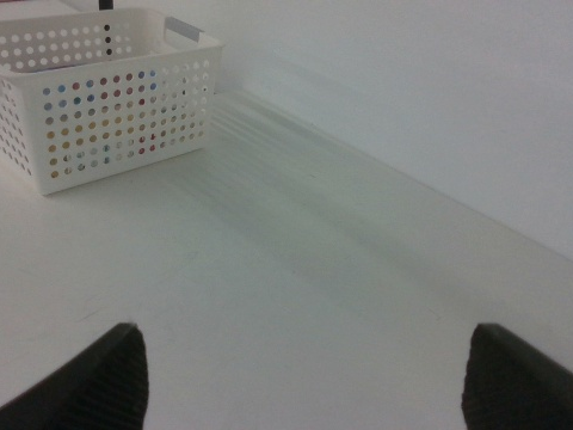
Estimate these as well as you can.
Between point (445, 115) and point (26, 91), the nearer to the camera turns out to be point (26, 91).
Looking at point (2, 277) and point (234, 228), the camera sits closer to point (2, 277).
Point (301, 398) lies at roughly 16.3 in from the camera.
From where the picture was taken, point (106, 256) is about 20.7 in away.
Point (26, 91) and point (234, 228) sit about 9.6 in from each other.
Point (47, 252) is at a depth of 20.5 in.
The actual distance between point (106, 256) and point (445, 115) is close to 17.4 in.
